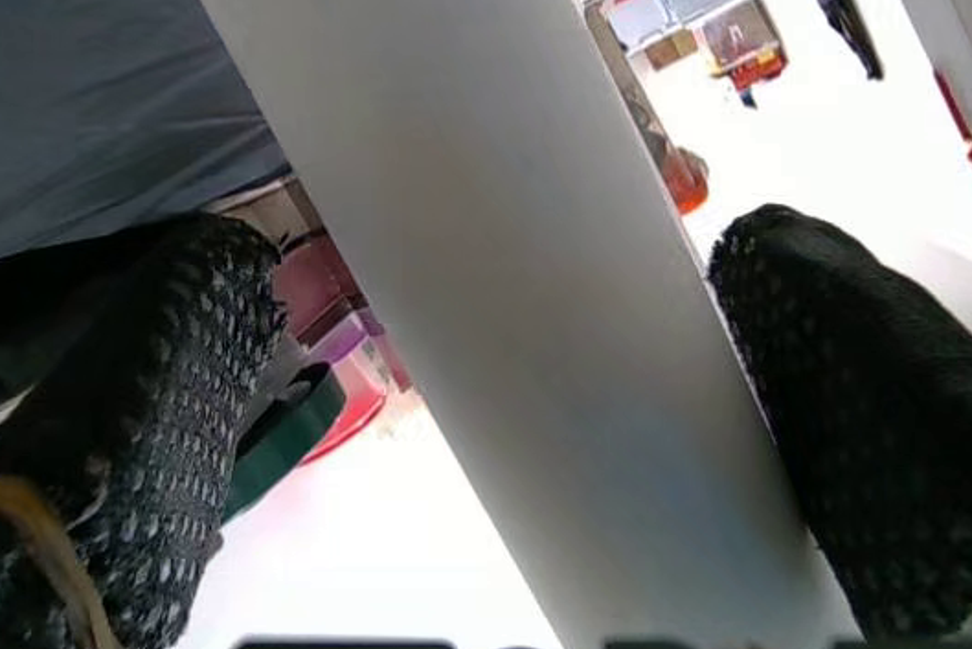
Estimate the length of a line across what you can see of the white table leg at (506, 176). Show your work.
Physical size ≈ 3.6 cm
Endpoints: (353, 272), (621, 105)
Size in the image = √((621 − 353)² + (272 − 105)²) = 316 px
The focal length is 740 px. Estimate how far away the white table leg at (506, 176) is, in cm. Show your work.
Distance from the camera = focal length × physical size ÷ size in the image = 740 × 3.6 ÷ 316 = 8.4 cm
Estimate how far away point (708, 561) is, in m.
0.078
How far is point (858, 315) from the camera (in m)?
0.070
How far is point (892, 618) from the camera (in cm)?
6.6
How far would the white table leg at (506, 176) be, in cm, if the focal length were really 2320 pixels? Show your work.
Distance from the camera = focal length × physical size ÷ size in the image = 2320 × 3.6 ÷ 316 = 26.4 cm
